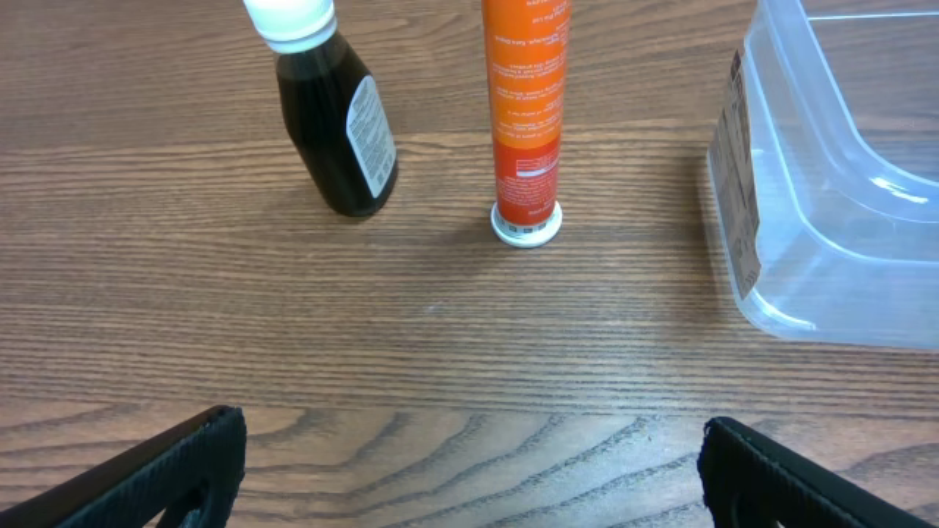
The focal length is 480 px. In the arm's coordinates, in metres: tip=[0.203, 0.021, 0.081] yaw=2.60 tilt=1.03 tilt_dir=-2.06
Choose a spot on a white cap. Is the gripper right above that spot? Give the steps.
White cap: at (295, 24)
Spot straight below the gripper: (491, 496)
Error right in the image ~ -0.061 m
Error up in the image ~ 0.140 m
Image right, in the arm's axes = (cos(yaw), sin(yaw)) = (cos(2.60), sin(2.60)) = (-0.857, 0.516)
Image up, in the arm's axes = (-sin(yaw), cos(yaw)) = (-0.516, -0.857)
Move = error right * image right + error up * image up = -0.061 * (-0.857, 0.516) + 0.140 * (-0.516, -0.857) = (-0.020, -0.151) m
New position = tip + move = (0.203, 0.021) + (-0.020, -0.151) = (0.183, -0.130) m
Distance to move = sqrt((-0.020)**2 + (-0.151)**2) = 0.152 m
Lined up (within 0.02 m)? 0.152 >= 0.02, so no
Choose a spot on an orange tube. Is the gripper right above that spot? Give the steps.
Orange tube: at (525, 24)
Spot straight below the gripper: (491, 496)
Error right in the image ~ 0.018 m
Error up in the image ~ 0.110 m
Image right, in the arm's axes = (cos(yaw), sin(yaw)) = (cos(2.60), sin(2.60)) = (-0.857, 0.516)
Image up, in the arm's axes = (-sin(yaw), cos(yaw)) = (-0.516, -0.857)
Move = error right * image right + error up * image up = 0.018 * (-0.857, 0.516) + 0.110 * (-0.516, -0.857) = (-0.072, -0.085) m
New position = tip + move = (0.203, 0.021) + (-0.072, -0.085) = (0.131, -0.064) m
Distance to move = sqrt((-0.072)**2 + (-0.085)**2) = 0.111 m
Lined up (within 0.02 m)? 0.111 >= 0.02, so no
